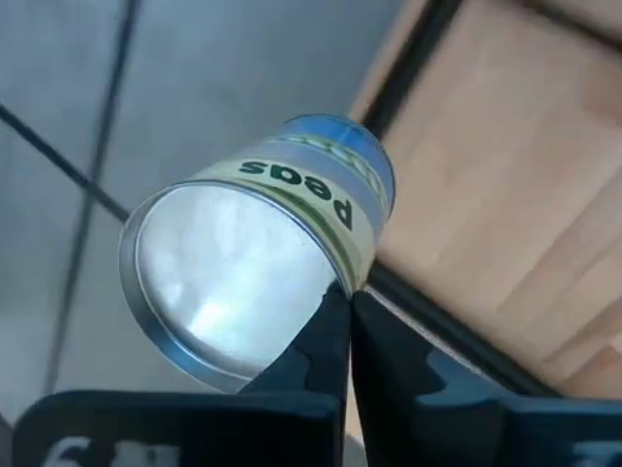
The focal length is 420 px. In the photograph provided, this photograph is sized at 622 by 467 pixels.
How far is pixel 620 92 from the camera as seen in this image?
0.29 metres

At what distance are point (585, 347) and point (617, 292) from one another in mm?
53

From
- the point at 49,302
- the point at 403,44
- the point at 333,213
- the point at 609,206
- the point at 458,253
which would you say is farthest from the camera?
the point at 49,302

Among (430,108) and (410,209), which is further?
(410,209)

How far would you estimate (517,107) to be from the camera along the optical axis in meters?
0.32

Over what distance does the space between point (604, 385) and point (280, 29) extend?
42.0 centimetres

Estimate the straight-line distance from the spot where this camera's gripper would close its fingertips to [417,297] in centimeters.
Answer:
29.4

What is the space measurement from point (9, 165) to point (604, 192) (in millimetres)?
826

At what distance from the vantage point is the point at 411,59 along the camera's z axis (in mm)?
340

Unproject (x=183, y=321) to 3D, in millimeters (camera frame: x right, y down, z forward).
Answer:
(-41, 28, 135)

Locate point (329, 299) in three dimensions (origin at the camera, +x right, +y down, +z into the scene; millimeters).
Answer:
(4, 15, 99)

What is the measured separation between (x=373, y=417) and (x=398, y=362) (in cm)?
1.9

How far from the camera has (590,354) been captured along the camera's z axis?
1.110 feet

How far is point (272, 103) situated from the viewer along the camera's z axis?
0.42 m

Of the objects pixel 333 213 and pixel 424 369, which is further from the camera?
pixel 333 213

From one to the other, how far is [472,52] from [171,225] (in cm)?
29.2

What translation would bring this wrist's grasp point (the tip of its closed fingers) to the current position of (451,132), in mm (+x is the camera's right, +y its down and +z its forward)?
(105, -102, 234)

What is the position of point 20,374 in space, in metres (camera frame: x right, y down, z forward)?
(-0.612, 0.295, 0.865)

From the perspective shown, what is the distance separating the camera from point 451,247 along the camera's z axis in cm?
36.8

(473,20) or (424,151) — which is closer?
(473,20)

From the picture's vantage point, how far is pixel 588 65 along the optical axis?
11.50 inches

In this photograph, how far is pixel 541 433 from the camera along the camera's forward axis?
0.04 metres

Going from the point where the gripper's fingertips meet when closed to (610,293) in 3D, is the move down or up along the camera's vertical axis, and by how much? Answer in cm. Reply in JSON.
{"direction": "down", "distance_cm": 2.6}

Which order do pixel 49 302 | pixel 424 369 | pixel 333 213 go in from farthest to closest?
pixel 49 302, pixel 333 213, pixel 424 369

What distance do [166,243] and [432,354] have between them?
0.09 metres

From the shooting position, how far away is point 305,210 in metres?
0.11

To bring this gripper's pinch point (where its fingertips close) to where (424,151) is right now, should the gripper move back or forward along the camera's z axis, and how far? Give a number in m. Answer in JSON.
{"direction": "forward", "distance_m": 0.247}
